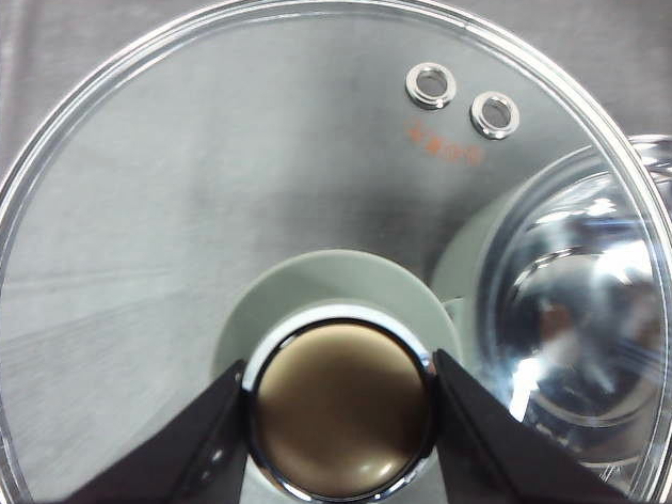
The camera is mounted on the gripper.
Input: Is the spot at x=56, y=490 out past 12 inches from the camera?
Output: yes
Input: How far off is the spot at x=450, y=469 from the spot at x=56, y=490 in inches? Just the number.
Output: 16.0
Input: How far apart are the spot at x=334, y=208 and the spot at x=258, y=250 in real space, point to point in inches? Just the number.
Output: 3.1
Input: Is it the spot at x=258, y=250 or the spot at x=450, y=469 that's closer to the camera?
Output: spot at x=450, y=469
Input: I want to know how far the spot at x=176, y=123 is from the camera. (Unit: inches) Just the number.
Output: 18.0
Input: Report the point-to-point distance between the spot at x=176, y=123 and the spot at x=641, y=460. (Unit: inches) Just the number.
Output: 17.0
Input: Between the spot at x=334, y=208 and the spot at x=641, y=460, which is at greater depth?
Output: spot at x=334, y=208
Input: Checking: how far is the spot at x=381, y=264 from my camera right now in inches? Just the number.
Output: 5.1
